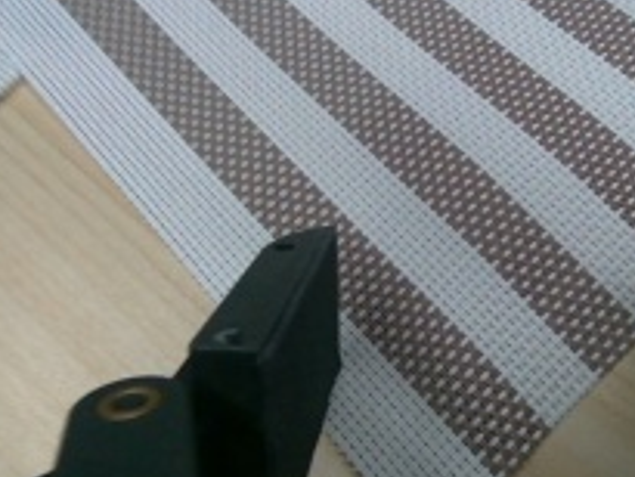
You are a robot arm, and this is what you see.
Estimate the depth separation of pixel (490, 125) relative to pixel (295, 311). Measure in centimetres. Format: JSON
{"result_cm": 4.8}
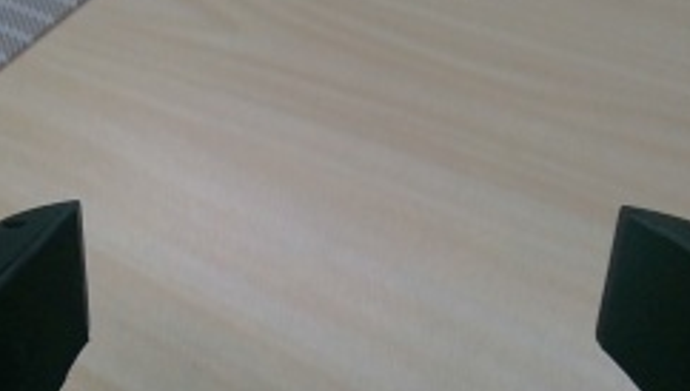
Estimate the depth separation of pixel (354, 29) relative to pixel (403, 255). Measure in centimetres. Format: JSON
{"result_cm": 6.2}
